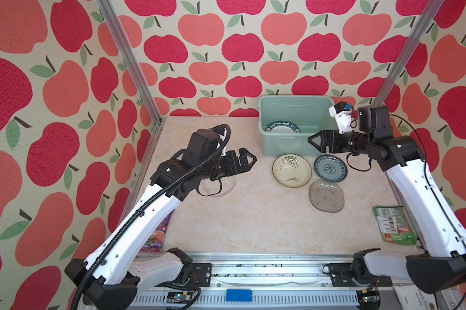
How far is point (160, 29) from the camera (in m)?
0.904
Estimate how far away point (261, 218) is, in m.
0.885
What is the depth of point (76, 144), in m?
0.700
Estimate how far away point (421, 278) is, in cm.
43.8
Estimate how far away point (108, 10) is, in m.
0.811
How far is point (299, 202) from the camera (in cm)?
92.1
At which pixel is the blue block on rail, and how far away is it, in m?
(243, 295), 0.724 m
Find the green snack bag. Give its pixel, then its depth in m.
(397, 220), 0.858 m
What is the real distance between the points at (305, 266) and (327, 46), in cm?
89.4
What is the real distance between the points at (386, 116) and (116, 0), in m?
0.982
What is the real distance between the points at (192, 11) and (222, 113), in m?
0.536
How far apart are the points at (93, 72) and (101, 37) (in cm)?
14.8
